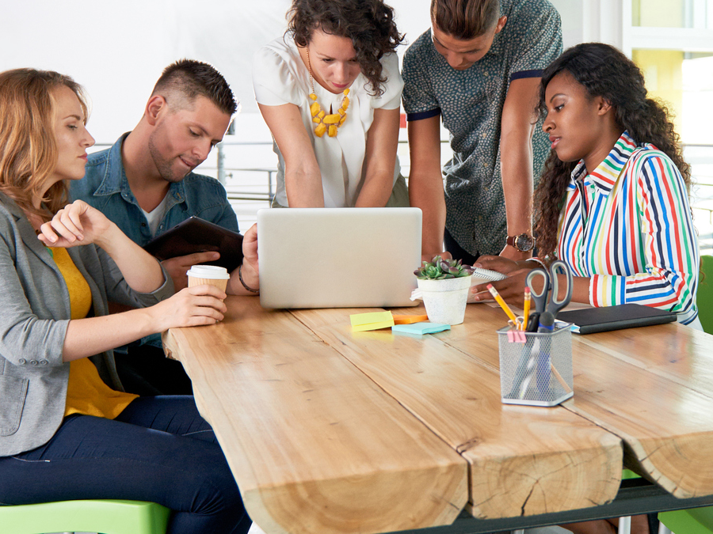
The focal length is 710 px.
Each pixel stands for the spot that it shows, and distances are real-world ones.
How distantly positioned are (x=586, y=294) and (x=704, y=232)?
166 inches

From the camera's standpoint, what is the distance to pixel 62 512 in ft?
3.70

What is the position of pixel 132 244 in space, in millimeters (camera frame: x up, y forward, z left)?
(46, 1472, 468)

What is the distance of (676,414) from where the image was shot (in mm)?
762

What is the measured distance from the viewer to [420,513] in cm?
63

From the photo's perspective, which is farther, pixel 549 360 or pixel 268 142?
pixel 268 142

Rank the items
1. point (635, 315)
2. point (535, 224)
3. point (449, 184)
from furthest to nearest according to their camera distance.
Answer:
point (449, 184)
point (535, 224)
point (635, 315)

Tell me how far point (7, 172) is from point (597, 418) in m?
1.13

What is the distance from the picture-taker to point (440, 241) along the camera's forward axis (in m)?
2.13

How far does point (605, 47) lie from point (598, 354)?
92cm

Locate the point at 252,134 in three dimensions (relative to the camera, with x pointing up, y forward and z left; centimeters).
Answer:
(90, 482, 71)

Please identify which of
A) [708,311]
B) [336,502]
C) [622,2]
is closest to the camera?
[336,502]

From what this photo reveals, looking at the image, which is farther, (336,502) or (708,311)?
(708,311)

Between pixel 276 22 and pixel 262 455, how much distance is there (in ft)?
14.8

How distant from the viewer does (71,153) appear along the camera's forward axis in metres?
1.44

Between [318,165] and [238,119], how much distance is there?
9.98ft

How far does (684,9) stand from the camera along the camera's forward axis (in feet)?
15.7

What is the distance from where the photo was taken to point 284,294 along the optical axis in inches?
55.4

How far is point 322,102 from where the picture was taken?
1.88 metres

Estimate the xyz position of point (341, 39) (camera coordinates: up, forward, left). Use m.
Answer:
(0.55, 1.70, 0.04)

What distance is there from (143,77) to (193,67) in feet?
8.96

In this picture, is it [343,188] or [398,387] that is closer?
[398,387]

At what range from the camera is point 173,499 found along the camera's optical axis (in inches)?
44.8
